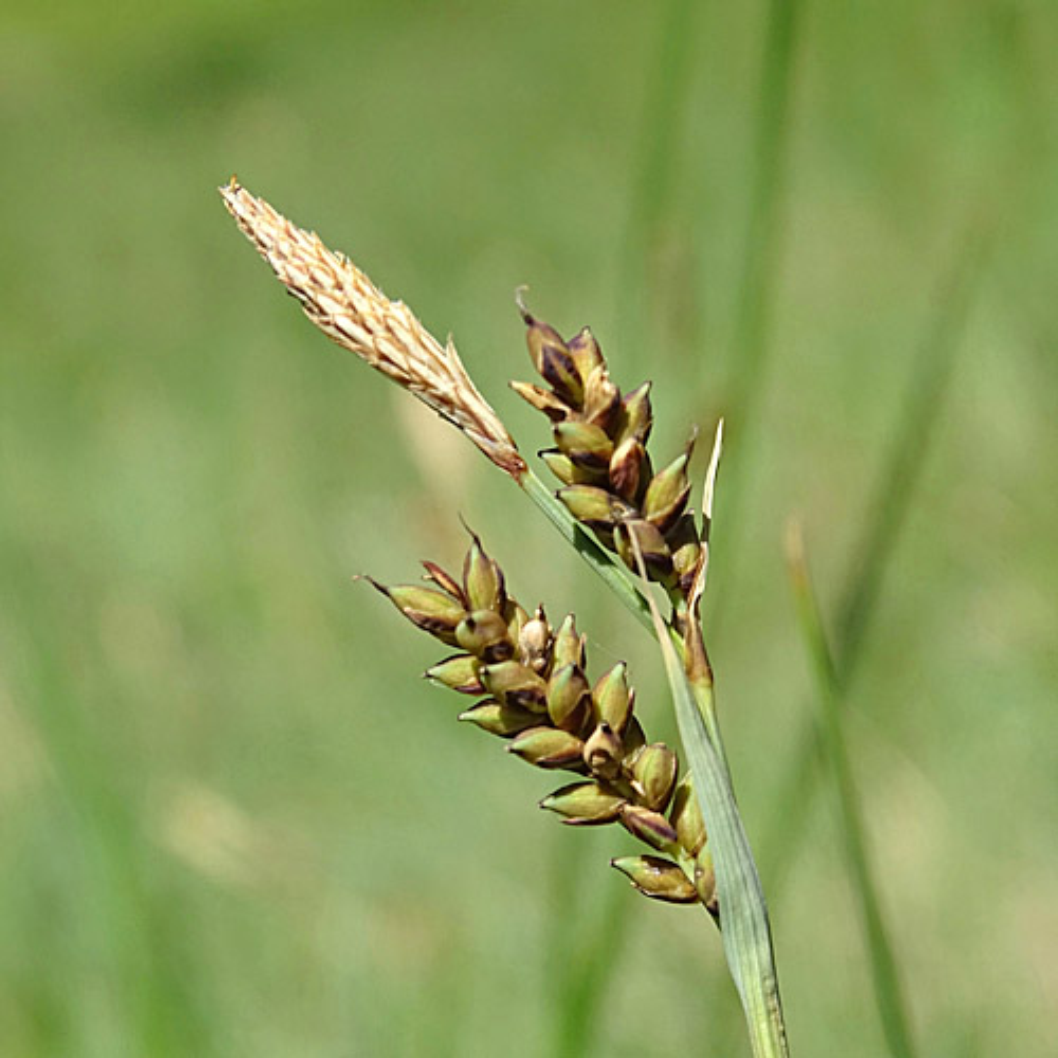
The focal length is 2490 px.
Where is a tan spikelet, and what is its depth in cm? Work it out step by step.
Location: (371, 324)
Opposite edges: (221, 189), (523, 462)
Size in the image = sqrt((523 - 221)**2 + (462 - 189)**2) = 407 px
True size ~ 2.0 cm
Distance from the camera = focal length * true size / size in the image = 2490 * 2.0 / 407 = 12.2 cm
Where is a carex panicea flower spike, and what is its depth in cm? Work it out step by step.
Location: (563, 720)
Opposite edges: (424, 563), (716, 910)
Size in the image = sqrt((716 - 424)**2 + (910 - 563)**2) = 454 px
True size ~ 2.2 cm
Distance from the camera = focal length * true size / size in the image = 2490 * 2.2 / 454 = 12.1 cm
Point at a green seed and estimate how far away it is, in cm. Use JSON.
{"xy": [546, 748], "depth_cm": 11.8}
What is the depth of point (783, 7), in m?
0.159
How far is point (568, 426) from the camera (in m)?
0.118
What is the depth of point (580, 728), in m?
0.120
